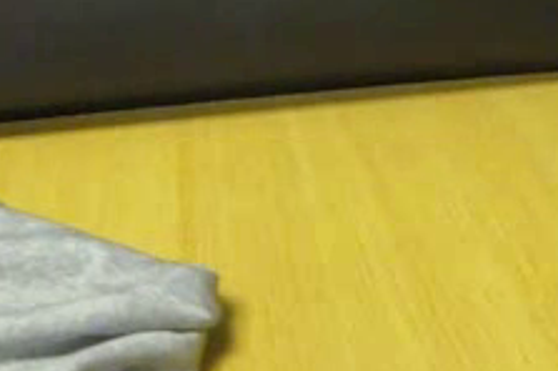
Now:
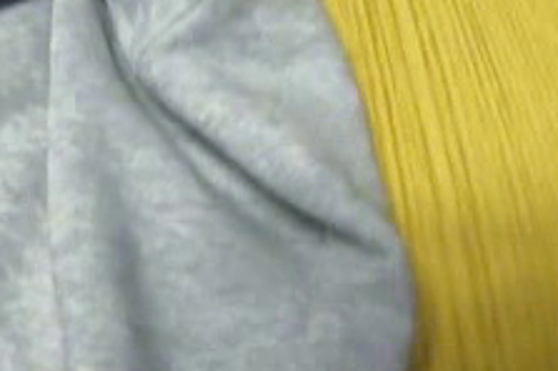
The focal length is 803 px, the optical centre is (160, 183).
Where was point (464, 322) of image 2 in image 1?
out of view
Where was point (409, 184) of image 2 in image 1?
out of view
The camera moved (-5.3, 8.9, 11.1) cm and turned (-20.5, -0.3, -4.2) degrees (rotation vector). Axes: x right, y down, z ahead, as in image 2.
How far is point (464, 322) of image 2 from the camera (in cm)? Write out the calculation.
Match in image 1: out of view, so can't triangulate
Depth ≈ 17.7 cm
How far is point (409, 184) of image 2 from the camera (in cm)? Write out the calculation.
Match in image 1: out of view, so can't triangulate
Depth ≈ 20.5 cm
